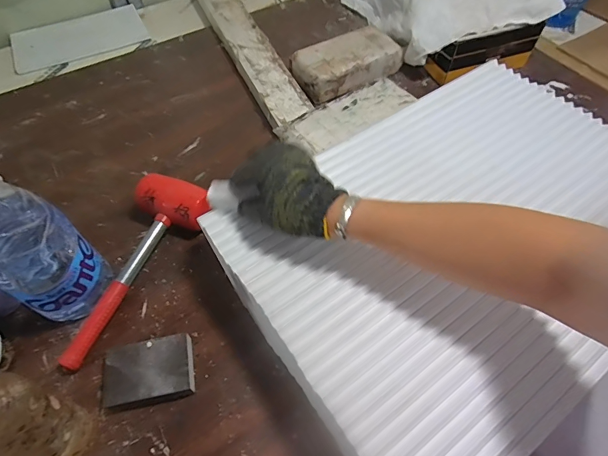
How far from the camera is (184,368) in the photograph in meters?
0.46

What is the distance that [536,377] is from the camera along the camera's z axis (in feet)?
1.22

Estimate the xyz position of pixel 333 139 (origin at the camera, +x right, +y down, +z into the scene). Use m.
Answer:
(0.043, -0.129, 0.559)

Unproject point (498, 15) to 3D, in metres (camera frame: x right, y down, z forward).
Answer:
(0.380, -0.416, 0.746)

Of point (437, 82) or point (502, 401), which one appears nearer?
point (502, 401)

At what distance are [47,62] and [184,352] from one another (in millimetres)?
803

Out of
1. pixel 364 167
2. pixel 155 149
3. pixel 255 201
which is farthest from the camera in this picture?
pixel 155 149

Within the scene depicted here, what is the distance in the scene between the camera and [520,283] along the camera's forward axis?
0.31 metres

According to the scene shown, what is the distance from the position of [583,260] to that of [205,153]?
59.0 centimetres

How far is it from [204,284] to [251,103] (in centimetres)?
39.5

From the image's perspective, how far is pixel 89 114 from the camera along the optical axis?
760mm

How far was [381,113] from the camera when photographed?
0.59 meters

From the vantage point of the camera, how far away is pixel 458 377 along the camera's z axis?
369mm

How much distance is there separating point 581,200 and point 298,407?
55.4cm

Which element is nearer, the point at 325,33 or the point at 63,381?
the point at 63,381

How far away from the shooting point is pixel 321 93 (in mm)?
743

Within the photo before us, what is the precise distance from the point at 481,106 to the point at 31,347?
2.555 feet

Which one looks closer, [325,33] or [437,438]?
[437,438]

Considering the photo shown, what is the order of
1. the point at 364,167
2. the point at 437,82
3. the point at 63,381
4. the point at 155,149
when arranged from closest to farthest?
1. the point at 63,381
2. the point at 364,167
3. the point at 155,149
4. the point at 437,82

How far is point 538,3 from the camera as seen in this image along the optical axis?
710 mm

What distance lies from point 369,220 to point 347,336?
122 mm

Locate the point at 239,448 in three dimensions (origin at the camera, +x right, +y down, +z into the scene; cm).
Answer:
(-7.4, 25.5, 44.1)

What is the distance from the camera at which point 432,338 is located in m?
0.39
